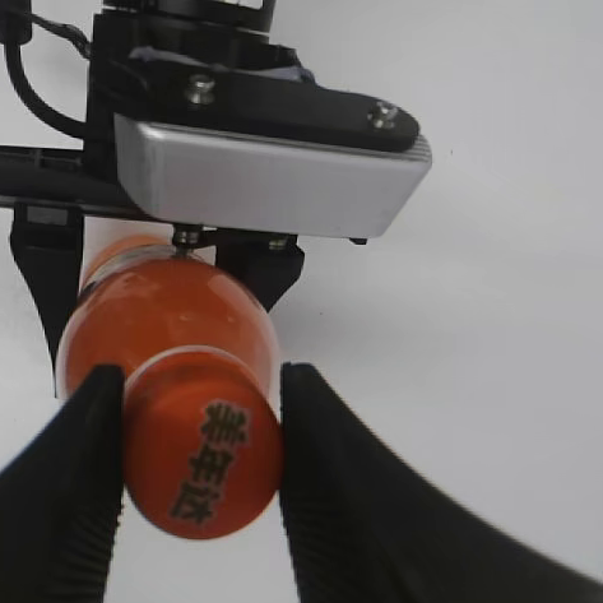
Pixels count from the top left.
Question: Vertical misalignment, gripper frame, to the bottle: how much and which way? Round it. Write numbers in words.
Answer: One centimetre up.

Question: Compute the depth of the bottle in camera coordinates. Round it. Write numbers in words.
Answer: Eleven centimetres.

